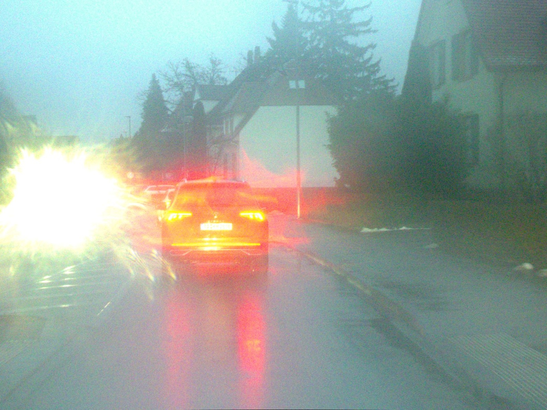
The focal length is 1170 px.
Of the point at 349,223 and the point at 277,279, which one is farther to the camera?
the point at 349,223

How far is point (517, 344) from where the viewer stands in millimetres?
10892

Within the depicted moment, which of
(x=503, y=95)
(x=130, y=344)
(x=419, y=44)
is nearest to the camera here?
(x=130, y=344)

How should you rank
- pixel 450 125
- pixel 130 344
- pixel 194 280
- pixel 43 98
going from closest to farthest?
pixel 130 344, pixel 43 98, pixel 194 280, pixel 450 125

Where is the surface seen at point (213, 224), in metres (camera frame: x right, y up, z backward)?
(-0.96, -0.31, -18.79)

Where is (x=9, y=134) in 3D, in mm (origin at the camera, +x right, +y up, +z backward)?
(-2646, 701, -11747)

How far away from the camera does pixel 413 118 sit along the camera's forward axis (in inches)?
1341

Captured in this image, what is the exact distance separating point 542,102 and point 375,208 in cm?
683

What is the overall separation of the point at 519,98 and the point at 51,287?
2679cm

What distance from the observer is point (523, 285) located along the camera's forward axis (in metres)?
16.0

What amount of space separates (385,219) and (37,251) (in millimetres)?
22959

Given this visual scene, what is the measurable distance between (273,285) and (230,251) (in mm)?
866

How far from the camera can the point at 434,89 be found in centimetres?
4068

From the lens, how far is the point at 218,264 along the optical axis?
1871 centimetres

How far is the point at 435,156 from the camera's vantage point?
33737 mm

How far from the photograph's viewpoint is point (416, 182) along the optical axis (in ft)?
111

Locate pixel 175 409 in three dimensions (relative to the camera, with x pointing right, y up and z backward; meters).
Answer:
(-0.67, -1.39, -7.99)

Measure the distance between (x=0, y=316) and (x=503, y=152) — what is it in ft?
88.0

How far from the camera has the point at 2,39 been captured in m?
11.7

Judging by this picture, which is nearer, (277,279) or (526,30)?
(277,279)

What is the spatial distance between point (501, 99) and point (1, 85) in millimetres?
26771

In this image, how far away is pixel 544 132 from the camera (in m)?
34.2

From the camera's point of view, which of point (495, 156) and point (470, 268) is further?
point (495, 156)
